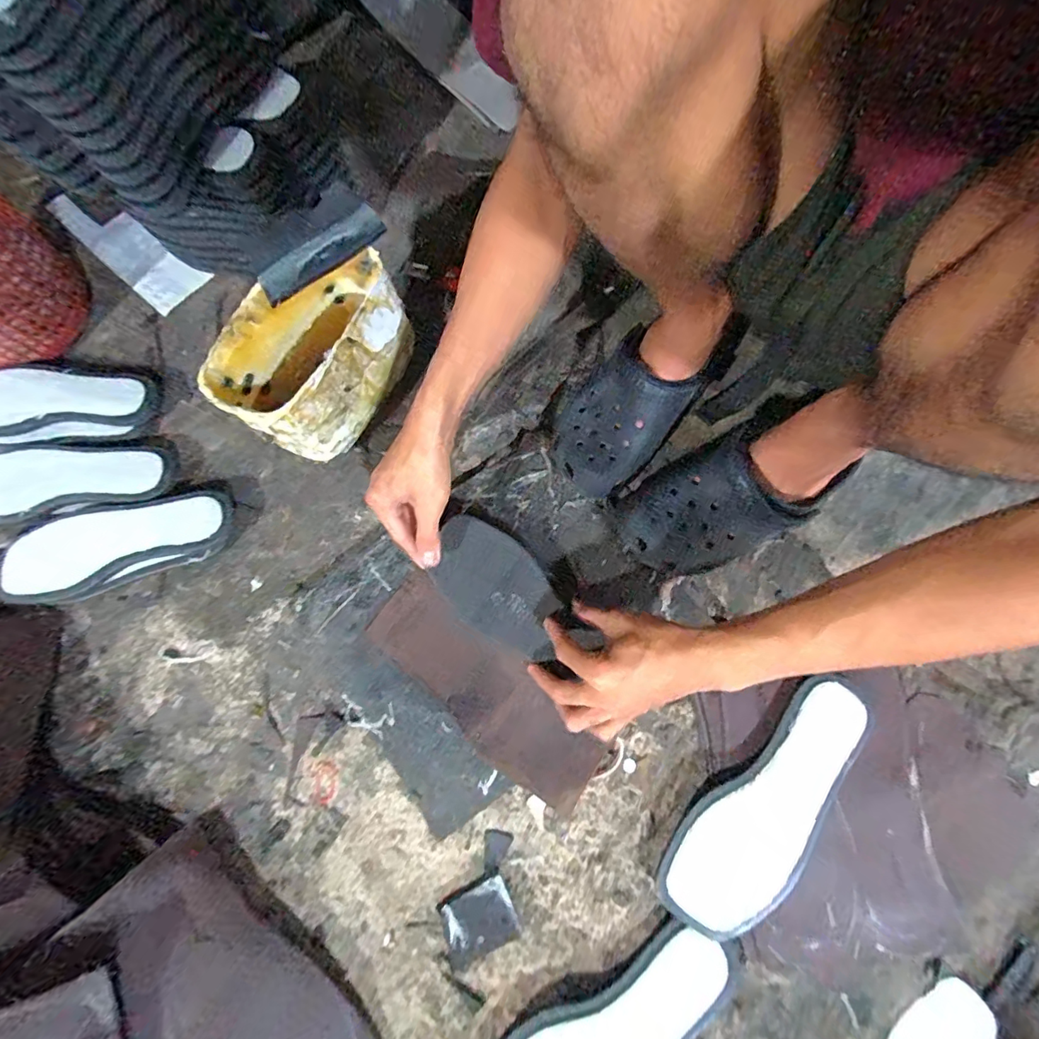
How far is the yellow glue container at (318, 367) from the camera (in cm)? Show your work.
Opposite edges: (376, 250), (255, 431)
Physical span ≈ 23.1 cm
Span in the image = √((376 - 255)² + (431 - 250)²) = 218 px
Focal length ≈ 490 px
Distance from the camera = focal length · physical span / span in the image = 490 · 23.1 / 218 = 51.9 cm
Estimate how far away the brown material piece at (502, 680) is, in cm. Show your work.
Opposite edges: (388, 599), (583, 788)
Physical span ≈ 26.1 cm
Span in the image = √((583 - 388)² + (788 - 599)²) = 272 px
Distance from the camera = focal length · physical span / span in the image = 490 · 26.1 / 272 = 47.0 cm
